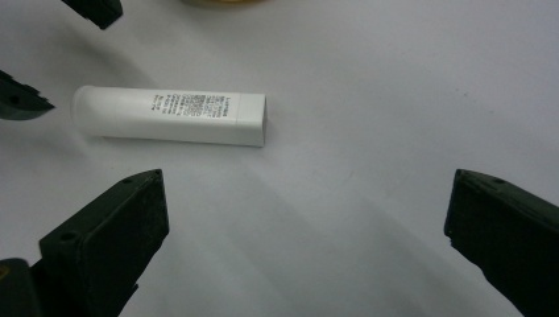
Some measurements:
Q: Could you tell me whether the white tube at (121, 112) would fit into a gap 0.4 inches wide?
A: no
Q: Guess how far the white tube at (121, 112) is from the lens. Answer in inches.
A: approximately 5.2 inches
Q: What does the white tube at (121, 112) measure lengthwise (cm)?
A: approximately 9.1 centimetres
